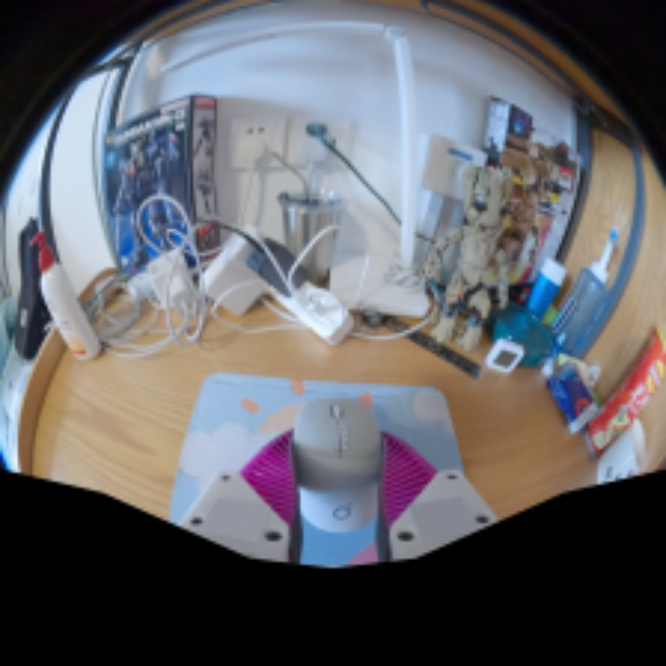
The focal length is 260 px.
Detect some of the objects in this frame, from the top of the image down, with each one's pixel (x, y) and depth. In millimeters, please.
robot action figure: [486, 191]; 236 mm
metal tumbler cup: [304, 215]; 294 mm
white power strip: [319, 310]; 282 mm
black ruler: [396, 325]; 333 mm
small white digital thermometer: [503, 355]; 280 mm
blue mouse pad: [233, 417]; 222 mm

